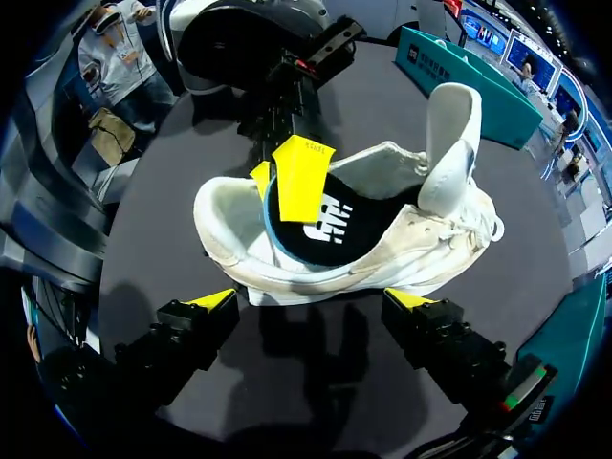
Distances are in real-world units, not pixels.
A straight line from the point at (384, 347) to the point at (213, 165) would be 30.1 centimeters long.
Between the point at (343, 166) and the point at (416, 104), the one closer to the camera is the point at (343, 166).
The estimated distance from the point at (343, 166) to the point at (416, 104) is 35.4 centimeters.
